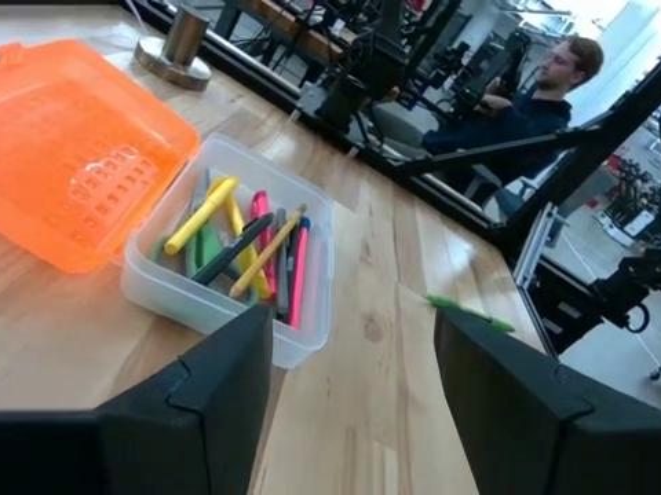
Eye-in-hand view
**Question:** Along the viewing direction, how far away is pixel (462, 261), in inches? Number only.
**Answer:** 24.5

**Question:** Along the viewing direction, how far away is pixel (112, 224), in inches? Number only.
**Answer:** 11.5

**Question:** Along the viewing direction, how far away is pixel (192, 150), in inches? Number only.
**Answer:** 16.0

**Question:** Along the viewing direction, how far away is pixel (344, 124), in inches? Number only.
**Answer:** 27.8

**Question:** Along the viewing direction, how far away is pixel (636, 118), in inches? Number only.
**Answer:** 25.8

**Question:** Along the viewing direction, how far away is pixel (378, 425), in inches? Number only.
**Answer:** 11.7

